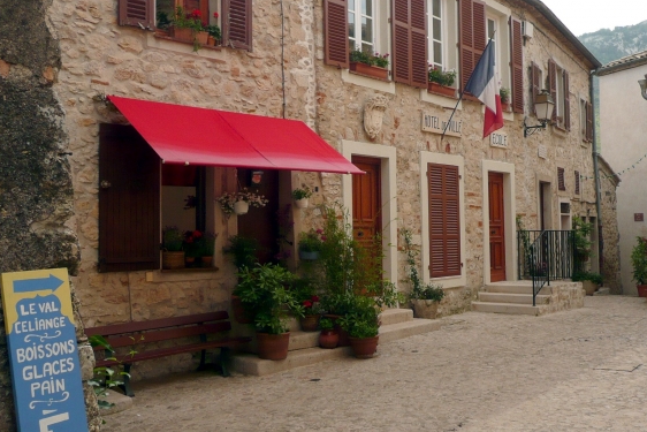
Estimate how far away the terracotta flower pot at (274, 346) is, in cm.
688.3
